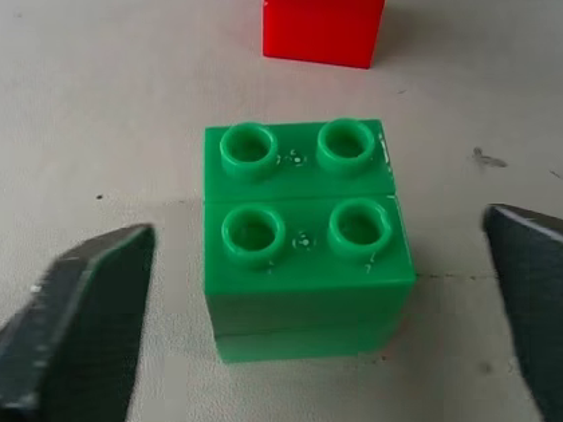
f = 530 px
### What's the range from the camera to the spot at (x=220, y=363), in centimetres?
10.4 centimetres.

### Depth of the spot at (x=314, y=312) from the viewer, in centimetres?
8.9 centimetres.

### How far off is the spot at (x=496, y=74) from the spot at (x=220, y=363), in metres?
0.105 metres.

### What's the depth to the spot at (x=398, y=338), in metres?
0.106 metres.

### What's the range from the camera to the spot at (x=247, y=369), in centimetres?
10.4 centimetres.

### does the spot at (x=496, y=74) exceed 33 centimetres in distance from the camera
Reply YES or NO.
NO.

